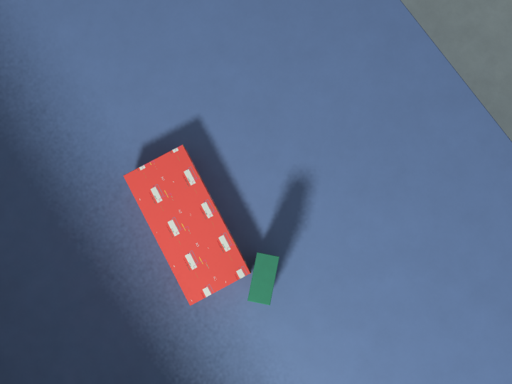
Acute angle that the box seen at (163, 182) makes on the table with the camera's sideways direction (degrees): 62 degrees
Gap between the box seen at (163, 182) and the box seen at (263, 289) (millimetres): 4 mm
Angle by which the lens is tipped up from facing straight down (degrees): 6 degrees
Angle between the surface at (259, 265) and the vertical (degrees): 90 degrees
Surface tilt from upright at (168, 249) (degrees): 90 degrees
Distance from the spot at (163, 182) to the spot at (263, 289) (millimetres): 264 mm
